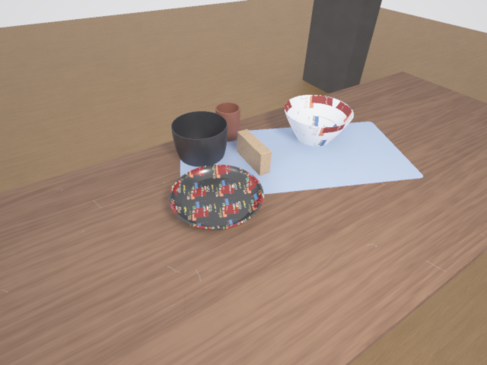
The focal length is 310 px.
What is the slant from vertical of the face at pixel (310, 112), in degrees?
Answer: 29°.
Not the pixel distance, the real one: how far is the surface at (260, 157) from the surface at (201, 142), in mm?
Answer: 113 millimeters.
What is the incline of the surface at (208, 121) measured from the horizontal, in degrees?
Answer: 88°.
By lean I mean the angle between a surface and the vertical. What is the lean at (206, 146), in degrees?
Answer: 1°.
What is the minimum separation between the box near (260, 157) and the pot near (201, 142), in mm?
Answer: 20 millimeters.
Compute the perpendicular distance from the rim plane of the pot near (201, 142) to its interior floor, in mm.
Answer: 67 millimeters.
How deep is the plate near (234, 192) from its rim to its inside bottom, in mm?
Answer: 16 millimeters.
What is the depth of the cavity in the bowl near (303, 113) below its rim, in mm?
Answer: 64 millimeters.
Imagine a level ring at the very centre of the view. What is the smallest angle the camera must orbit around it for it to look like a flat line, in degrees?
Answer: 41°.
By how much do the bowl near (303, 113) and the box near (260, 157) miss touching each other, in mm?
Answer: 87 millimeters.
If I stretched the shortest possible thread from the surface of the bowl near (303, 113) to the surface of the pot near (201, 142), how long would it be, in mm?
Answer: 128 millimeters.
